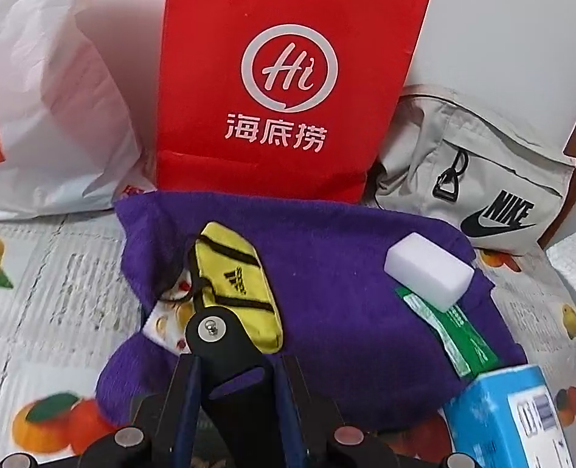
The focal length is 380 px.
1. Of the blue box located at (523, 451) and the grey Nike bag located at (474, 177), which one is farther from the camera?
The grey Nike bag is further.
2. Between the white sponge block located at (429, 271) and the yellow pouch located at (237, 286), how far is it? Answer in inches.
Just about 7.3 in.
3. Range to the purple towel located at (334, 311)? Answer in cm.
I'd estimate 31.7 cm.
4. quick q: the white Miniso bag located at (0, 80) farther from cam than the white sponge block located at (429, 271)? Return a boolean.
false
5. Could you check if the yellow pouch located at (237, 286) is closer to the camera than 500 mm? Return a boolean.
true
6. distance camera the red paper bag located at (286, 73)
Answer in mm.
It's roughly 312 mm from the lens.
